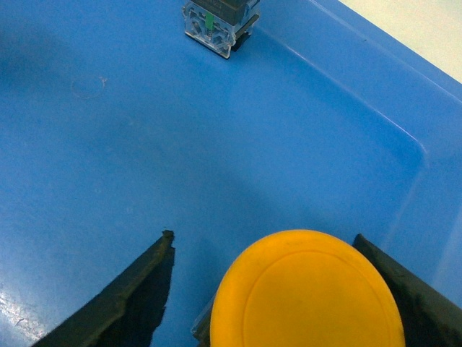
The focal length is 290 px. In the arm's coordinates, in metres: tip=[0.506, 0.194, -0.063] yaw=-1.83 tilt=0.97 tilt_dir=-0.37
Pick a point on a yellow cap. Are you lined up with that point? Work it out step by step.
Yellow cap: pixel (310, 290)
Spot straight below the gripper: (260, 246)
Error right in the image ≈ 0.005 m
Error up in the image ≈ -0.017 m
Image right, in the arm's axes = (cos(yaw), sin(yaw)) = (cos(-1.83), sin(-1.83)) = (-0.256, -0.967)
Image up, in the arm's axes = (-sin(yaw), cos(yaw)) = (0.967, -0.256)
Move = error right · image right + error up · image up = 0.005 · (-0.256, -0.967) + (-0.017) · (0.967, -0.256) = (-0.018, 0.000) m
New position = tip + move = (0.506, 0.194) + (-0.018, 0.000) = (0.488, 0.194) m
Length of the move = √((-0.018)² + 0.000²) = 0.018 m
Lined up (within 0.02 m)? 0.018 < 0.02, so yes
